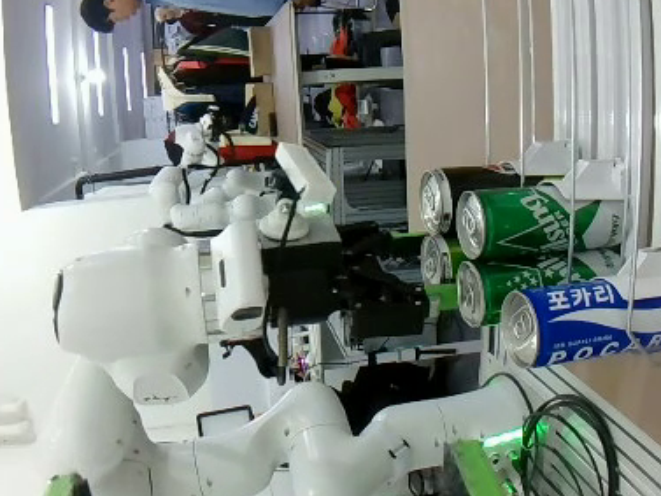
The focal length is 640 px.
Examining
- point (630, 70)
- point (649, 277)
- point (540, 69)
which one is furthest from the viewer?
point (540, 69)

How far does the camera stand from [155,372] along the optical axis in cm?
51.8

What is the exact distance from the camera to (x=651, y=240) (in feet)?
1.51

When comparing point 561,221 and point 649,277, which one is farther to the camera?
point 561,221

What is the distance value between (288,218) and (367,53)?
284.6 centimetres

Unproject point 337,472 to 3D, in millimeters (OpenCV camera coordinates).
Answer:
(11, 325, 879)

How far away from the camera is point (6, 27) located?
358.6 centimetres

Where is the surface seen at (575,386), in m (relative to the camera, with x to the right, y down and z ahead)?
(0.355, 0.195, 0.852)

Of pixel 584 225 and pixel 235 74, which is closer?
pixel 584 225

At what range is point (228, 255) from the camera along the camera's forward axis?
1.521 feet

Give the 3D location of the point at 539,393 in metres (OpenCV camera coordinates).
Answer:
(0.335, 0.229, 0.957)

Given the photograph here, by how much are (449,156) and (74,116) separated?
15.686 ft

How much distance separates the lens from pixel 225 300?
18.33 inches

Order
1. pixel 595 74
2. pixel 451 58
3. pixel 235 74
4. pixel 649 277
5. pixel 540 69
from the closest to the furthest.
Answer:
pixel 649 277 < pixel 595 74 < pixel 540 69 < pixel 451 58 < pixel 235 74

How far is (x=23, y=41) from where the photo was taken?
12.648 feet

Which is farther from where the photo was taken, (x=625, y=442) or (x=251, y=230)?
(x=625, y=442)

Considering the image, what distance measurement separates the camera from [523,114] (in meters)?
0.62

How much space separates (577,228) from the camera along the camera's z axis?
46.7 centimetres

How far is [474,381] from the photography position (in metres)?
3.12

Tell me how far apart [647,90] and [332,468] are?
671 millimetres

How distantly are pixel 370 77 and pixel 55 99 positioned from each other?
3.12 m

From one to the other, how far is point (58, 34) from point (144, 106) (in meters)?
1.66

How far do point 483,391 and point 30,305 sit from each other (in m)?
3.78
